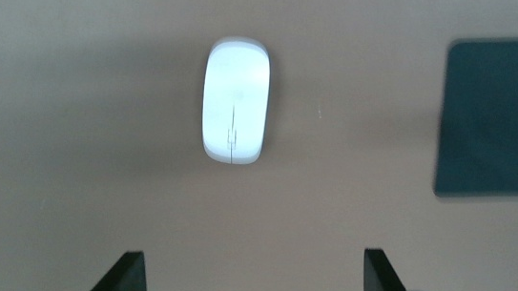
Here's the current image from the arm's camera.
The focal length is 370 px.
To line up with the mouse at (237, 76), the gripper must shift left.
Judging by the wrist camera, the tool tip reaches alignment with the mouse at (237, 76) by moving up.
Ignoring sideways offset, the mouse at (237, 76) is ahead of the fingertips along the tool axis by 0.185 m.
